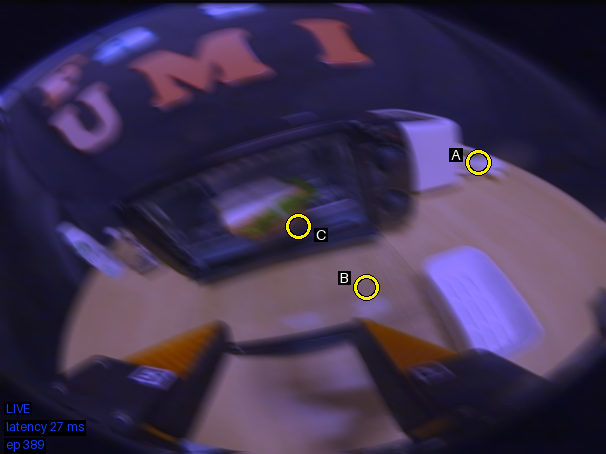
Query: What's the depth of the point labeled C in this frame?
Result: approx. 0.341 m
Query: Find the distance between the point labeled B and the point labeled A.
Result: approx. 0.378 m
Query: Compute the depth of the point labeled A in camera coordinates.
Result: approx. 0.380 m
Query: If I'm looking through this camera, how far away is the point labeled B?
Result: approx. 0.270 m
